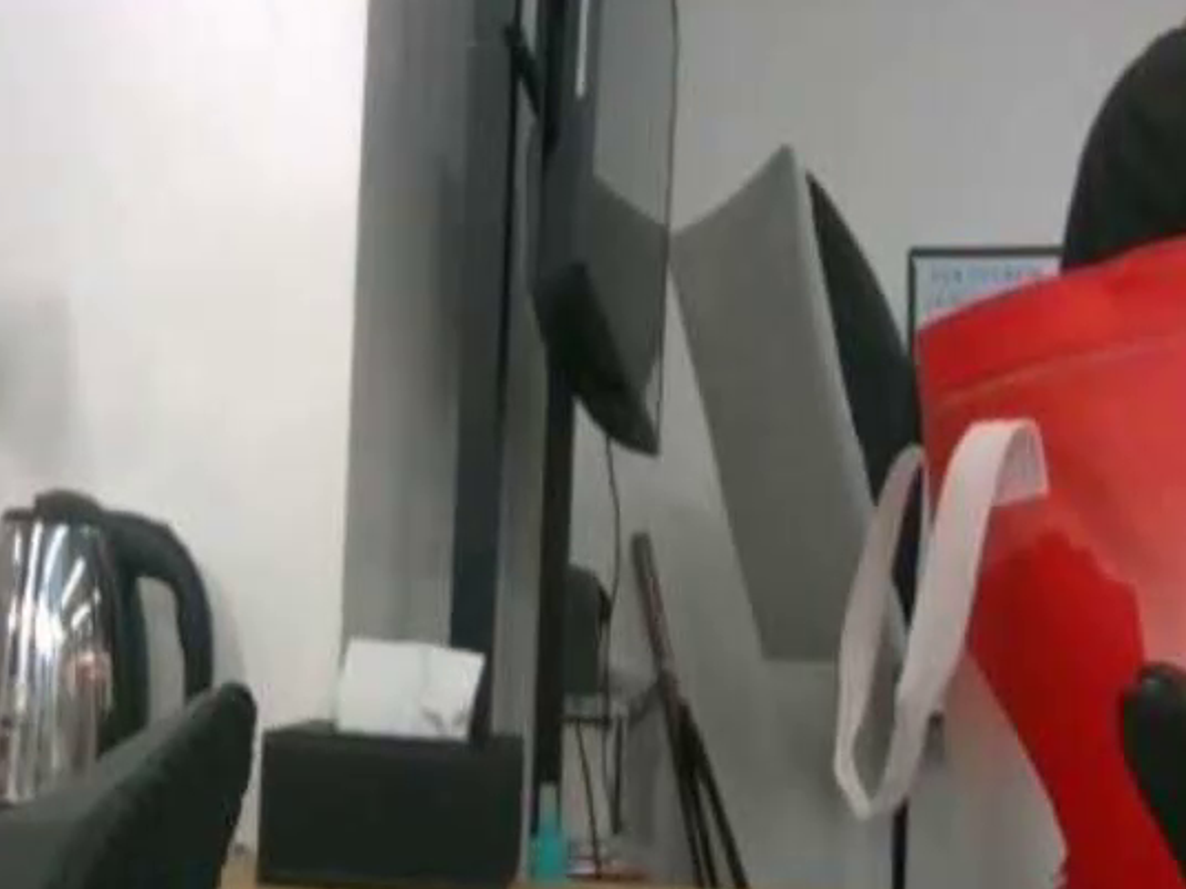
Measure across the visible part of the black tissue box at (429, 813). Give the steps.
Actual size ~ 20.8 cm
Edge pixels: (263, 803), (523, 820)
Size in the image = sqrt((523 - 263)**2 + (820 - 803)**2) = 261 px
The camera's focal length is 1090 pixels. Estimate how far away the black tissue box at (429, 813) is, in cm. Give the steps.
Distance from the camera = focal length * actual size / size in the image = 1090 * 20.8 / 261 = 86.9 cm
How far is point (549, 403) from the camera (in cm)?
156.8
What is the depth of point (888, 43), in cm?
318.8
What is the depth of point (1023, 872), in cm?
43.3
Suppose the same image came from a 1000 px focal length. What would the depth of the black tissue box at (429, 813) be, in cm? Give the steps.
Distance from the camera = focal length * actual size / size in the image = 1000 * 20.8 / 261 = 79.7 cm
